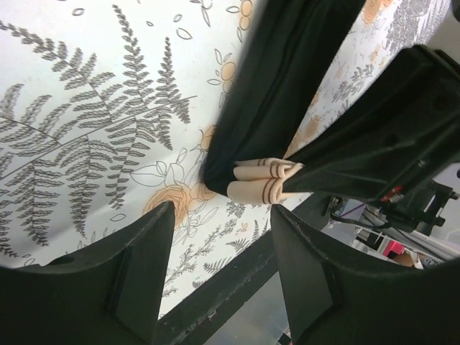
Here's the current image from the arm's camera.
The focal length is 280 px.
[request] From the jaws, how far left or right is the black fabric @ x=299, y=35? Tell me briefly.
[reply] 50 mm to the right or so.
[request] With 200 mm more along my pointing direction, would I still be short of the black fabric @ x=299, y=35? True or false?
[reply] false
